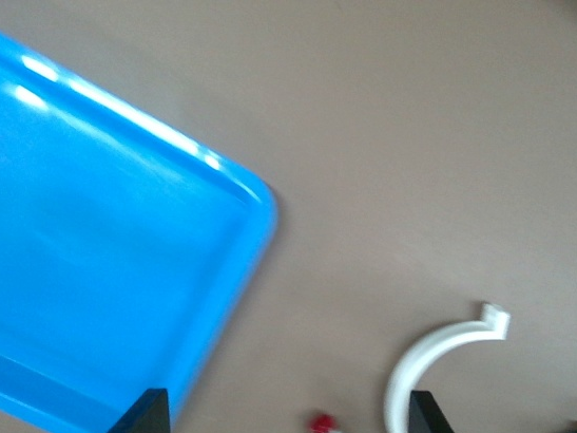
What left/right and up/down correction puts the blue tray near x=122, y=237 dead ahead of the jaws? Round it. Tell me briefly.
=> It needs 15 centimeters left and 6 centimeters up.
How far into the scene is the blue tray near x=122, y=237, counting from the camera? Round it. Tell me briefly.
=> Somewhere near 34 centimeters.
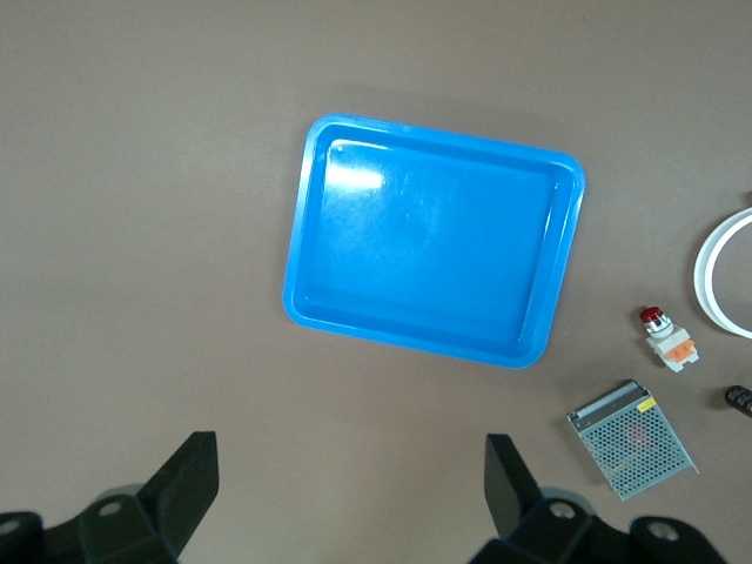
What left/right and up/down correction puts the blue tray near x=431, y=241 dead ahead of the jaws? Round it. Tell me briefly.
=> It needs 8 centimeters right and 8 centimeters up.
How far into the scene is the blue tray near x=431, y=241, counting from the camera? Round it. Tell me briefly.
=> Somewhere near 58 centimeters.
